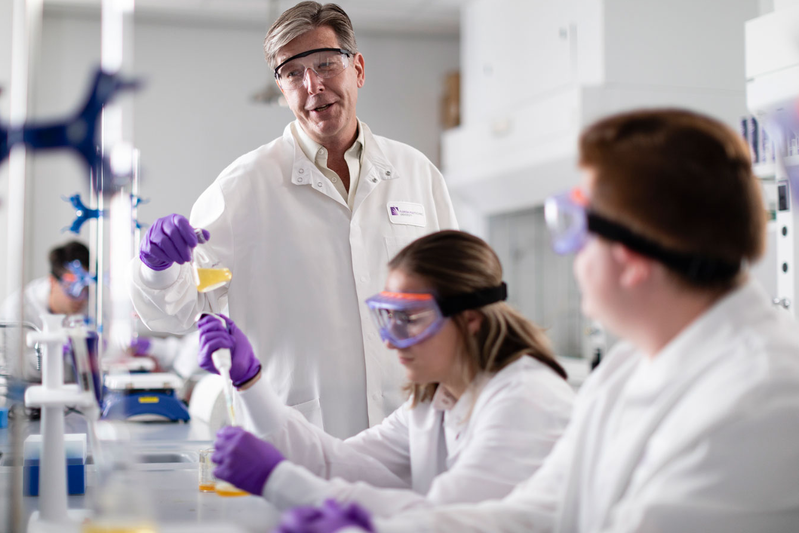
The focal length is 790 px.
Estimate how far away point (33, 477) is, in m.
1.610
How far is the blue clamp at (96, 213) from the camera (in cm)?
143.2
